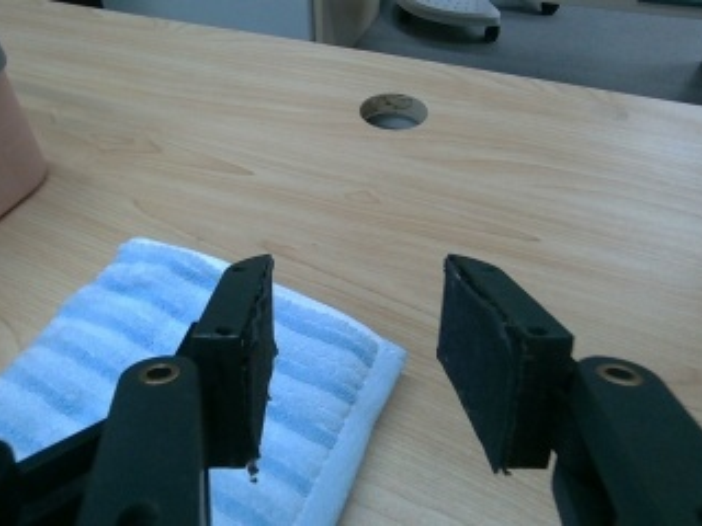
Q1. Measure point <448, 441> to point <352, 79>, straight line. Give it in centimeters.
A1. 29.1 cm

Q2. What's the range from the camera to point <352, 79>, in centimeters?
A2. 38.2 cm

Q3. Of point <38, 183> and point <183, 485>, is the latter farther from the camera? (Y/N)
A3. N

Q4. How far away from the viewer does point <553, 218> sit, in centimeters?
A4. 27.9 cm

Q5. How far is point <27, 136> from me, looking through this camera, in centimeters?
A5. 27.2 cm

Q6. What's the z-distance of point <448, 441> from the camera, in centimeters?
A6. 19.3 cm

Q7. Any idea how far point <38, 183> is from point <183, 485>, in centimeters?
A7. 30.8 cm

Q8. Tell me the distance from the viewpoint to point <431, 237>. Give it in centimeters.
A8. 26.7 cm

